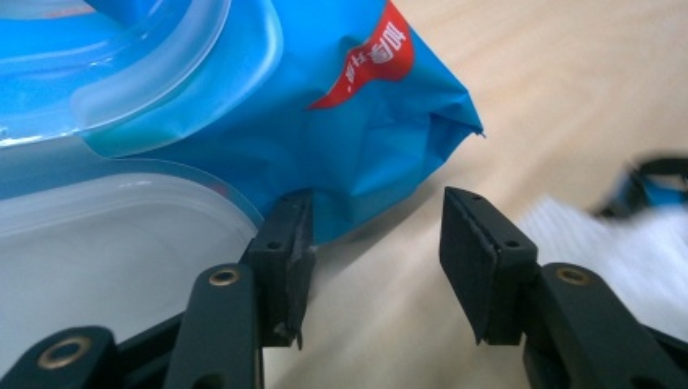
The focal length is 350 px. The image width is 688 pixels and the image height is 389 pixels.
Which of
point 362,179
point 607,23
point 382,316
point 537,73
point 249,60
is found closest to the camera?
point 249,60

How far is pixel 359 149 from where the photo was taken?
0.088 m

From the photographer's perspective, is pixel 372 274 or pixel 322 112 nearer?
pixel 322 112

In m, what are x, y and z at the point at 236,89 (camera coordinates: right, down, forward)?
(-0.022, -0.021, 0.070)

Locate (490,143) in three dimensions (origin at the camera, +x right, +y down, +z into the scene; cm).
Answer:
(6.4, -2.3, 15.5)

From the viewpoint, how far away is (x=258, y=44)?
0.228 feet

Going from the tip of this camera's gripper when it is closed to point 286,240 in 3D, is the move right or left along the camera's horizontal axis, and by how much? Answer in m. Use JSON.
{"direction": "left", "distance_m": 0.022}

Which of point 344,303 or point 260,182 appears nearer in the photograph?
point 260,182

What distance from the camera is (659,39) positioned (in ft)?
0.645

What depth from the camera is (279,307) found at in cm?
7.2

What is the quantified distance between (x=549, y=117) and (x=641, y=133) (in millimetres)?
43

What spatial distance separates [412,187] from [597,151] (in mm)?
109

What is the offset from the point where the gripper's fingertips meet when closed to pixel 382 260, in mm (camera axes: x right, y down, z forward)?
(4, 16, 13)

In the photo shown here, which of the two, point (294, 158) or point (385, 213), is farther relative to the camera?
point (385, 213)

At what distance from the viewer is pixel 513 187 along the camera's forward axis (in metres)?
0.145

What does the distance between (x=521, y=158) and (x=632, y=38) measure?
12.0cm

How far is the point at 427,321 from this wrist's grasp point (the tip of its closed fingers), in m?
0.039

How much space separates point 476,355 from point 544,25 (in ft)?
0.605

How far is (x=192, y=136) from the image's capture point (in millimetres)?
70

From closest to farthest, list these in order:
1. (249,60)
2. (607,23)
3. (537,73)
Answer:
1. (249,60)
2. (537,73)
3. (607,23)

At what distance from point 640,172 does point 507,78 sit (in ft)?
0.266

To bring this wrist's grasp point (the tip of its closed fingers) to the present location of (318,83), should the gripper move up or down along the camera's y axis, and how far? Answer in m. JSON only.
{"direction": "up", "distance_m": 0.032}

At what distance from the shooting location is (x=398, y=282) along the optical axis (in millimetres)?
123

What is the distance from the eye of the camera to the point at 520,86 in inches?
6.80

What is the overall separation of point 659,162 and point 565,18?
0.427 feet

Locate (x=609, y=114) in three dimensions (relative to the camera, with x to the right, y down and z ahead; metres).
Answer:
(0.127, -0.039, 0.168)

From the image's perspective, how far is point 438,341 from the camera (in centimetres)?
11.5
